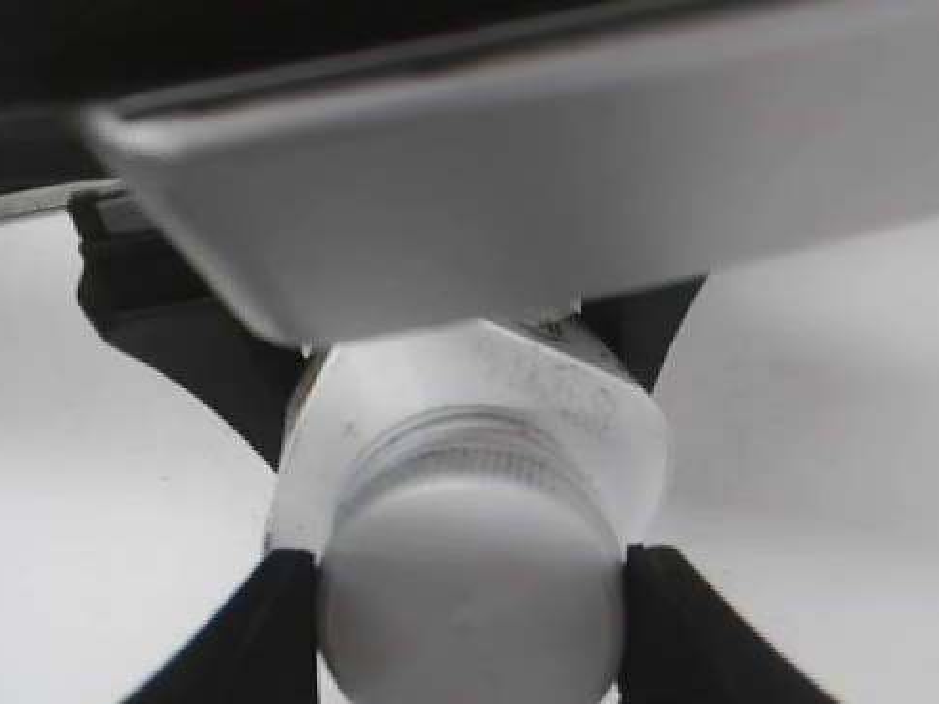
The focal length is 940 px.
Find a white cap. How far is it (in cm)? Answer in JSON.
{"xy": [471, 594], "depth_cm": 11.6}
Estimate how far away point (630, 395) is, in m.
0.15
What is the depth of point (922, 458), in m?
0.27
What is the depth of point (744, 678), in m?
0.09
